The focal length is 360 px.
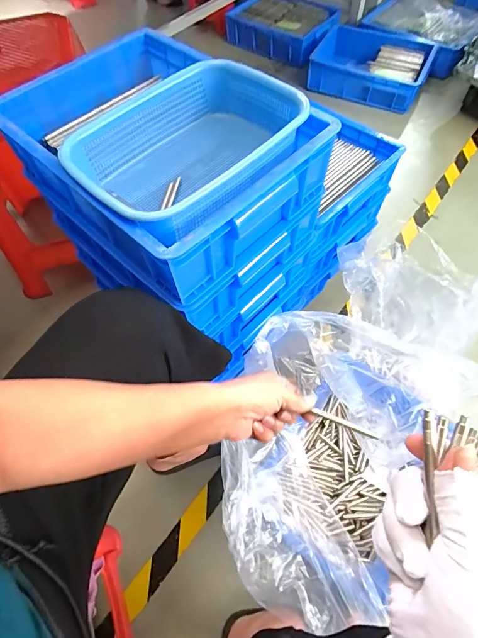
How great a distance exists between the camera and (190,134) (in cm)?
54.7

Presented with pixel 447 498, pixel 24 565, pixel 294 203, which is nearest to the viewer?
pixel 447 498

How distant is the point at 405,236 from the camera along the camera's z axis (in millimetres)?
1005

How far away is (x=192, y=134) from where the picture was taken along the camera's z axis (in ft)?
1.796

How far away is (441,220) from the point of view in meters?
1.041

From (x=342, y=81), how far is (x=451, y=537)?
1.533 metres

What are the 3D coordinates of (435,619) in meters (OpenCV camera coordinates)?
(0.103, 0.157, 0.190)

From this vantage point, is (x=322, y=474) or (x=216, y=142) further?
(x=322, y=474)

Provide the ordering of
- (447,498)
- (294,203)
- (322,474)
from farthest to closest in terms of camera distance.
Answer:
1. (322,474)
2. (294,203)
3. (447,498)

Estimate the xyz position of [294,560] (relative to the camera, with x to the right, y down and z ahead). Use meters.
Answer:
(0.082, 0.362, 0.545)

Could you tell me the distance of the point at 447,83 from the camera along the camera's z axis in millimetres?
1390

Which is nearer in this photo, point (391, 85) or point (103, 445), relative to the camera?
point (103, 445)

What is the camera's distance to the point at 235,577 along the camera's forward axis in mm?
650

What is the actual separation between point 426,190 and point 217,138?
848mm

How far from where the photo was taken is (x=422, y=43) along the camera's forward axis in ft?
4.507

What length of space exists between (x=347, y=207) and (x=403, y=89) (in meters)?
0.889

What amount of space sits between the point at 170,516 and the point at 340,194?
0.705m

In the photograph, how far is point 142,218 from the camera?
1.229 feet

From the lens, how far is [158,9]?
182.6 centimetres

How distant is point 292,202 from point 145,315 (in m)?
0.270

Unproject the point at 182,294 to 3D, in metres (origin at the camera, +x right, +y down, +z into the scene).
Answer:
(-0.069, -0.030, 0.446)

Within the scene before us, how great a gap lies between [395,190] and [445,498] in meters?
1.089

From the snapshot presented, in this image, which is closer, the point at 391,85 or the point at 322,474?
the point at 322,474
